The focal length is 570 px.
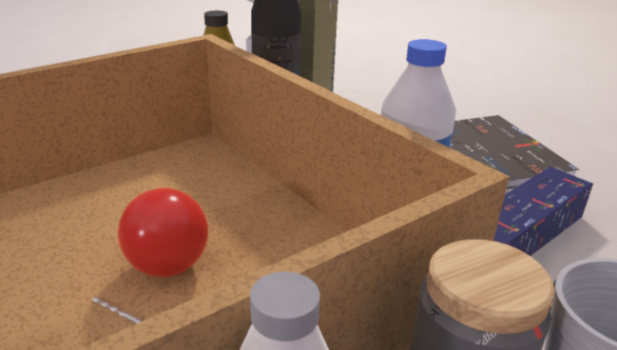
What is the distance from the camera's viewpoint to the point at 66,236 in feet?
1.65

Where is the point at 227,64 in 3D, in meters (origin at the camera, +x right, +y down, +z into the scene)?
(-0.088, -0.119, 0.614)

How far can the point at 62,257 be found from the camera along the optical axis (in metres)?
0.48

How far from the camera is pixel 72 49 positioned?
0.98 metres

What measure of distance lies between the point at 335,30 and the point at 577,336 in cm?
52.8

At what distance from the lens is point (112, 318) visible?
0.42 metres

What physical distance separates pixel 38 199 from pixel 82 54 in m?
0.48

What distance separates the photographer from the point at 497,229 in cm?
47.2

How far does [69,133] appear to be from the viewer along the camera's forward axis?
58.2cm

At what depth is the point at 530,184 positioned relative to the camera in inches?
21.10

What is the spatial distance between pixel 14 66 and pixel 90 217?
506 mm

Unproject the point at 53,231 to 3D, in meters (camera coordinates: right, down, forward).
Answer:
(-0.235, 0.052, 0.509)

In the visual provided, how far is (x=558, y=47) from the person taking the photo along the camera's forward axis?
1.03 m
